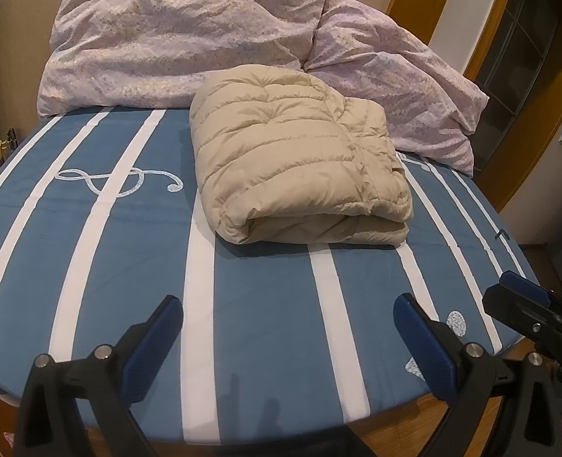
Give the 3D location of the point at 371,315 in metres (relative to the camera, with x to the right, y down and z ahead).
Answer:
(0.096, 0.093, 0.249)

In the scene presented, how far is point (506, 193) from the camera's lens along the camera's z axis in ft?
3.80

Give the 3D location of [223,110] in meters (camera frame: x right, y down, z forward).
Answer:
(-0.074, -0.148, 0.294)

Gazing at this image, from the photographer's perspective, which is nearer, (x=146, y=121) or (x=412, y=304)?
(x=412, y=304)

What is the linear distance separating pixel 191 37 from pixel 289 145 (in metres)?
0.36

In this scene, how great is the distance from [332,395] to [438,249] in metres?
0.29

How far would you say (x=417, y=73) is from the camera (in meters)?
0.45

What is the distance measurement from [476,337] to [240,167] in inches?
14.78

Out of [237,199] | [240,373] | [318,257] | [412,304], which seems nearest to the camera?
[412,304]

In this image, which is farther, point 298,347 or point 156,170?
point 156,170

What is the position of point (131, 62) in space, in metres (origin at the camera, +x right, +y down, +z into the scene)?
(-0.303, -0.329, 0.368)

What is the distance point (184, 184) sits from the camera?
0.31 meters

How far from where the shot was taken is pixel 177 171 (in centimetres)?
32.7

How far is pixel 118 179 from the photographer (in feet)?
0.96

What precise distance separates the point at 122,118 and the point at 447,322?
2.072 feet

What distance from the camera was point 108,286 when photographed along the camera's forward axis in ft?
0.65

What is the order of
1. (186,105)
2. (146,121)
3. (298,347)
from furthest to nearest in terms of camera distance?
(186,105), (146,121), (298,347)

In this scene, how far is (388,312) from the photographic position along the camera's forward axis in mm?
256

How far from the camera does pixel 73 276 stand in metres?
0.19

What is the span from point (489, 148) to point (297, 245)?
1.72 m

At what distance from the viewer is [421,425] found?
28.43 inches

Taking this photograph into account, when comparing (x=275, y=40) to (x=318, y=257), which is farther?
(x=275, y=40)

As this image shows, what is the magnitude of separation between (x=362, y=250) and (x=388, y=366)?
0.15m
